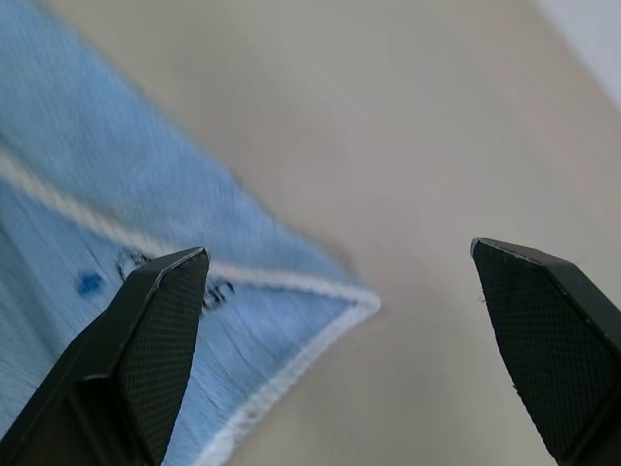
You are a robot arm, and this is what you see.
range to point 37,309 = 0.14 m
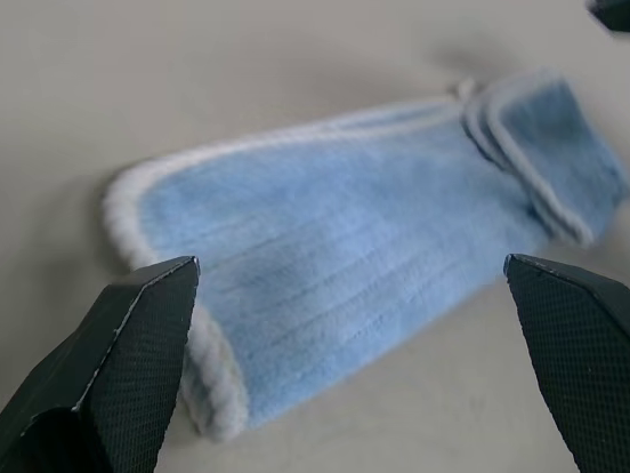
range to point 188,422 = 0.13 m
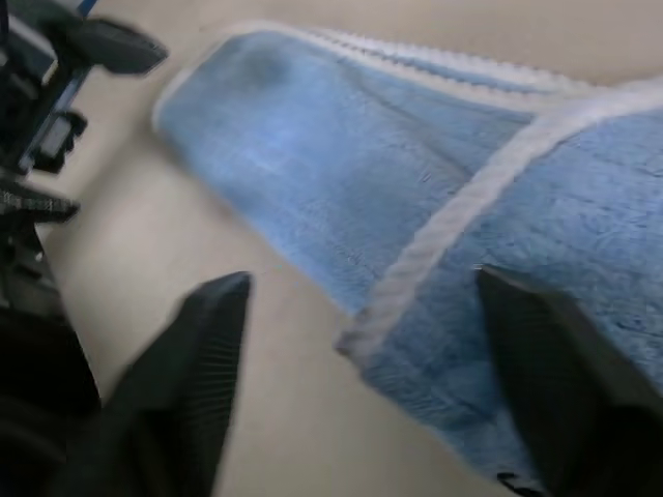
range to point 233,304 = 0.09 m
